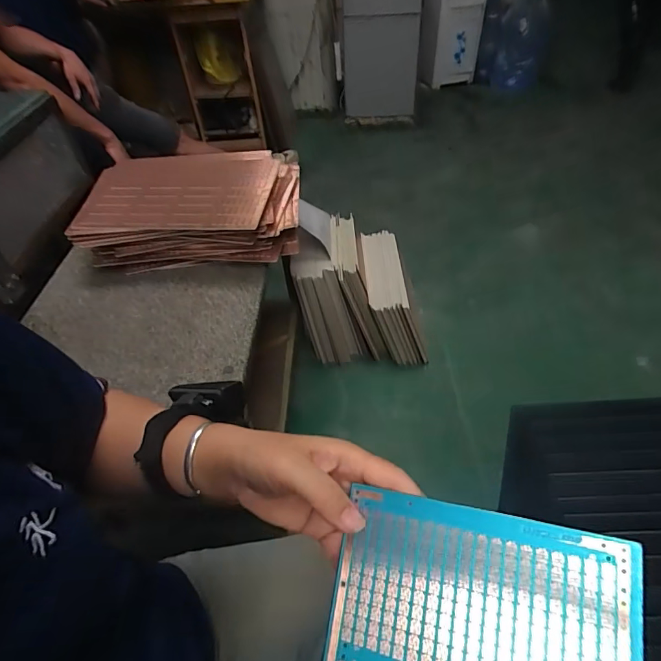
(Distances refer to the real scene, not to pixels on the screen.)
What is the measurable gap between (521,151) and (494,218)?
1.895 ft

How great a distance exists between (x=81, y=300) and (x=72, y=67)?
837 millimetres

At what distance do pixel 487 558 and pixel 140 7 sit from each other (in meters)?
2.043

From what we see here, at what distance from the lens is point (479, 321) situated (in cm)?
147.0

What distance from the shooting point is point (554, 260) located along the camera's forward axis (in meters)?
1.488

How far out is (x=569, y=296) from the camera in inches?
57.06

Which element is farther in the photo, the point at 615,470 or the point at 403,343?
the point at 403,343

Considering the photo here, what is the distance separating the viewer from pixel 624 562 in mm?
226

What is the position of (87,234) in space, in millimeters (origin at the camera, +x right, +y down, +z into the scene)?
(-417, -165, 765)

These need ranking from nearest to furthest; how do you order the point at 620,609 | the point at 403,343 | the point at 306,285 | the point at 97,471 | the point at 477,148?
the point at 620,609
the point at 97,471
the point at 306,285
the point at 403,343
the point at 477,148

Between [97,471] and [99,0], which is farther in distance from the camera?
[99,0]

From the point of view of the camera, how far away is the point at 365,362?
1305 millimetres

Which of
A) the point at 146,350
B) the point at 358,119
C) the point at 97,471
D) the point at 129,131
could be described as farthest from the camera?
the point at 358,119

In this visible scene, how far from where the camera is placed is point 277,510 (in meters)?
0.309

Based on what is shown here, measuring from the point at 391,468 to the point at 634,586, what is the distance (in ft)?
0.444

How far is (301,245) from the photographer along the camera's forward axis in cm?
113.1

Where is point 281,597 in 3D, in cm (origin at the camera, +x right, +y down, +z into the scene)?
(-5.3, 29.2, 48.7)

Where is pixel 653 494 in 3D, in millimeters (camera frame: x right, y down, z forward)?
(288, 146, 398)

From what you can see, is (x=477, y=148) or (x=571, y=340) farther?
(x=477, y=148)

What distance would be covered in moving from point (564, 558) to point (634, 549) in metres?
0.033

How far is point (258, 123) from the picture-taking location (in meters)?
2.015

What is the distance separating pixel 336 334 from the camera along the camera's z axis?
1217 mm
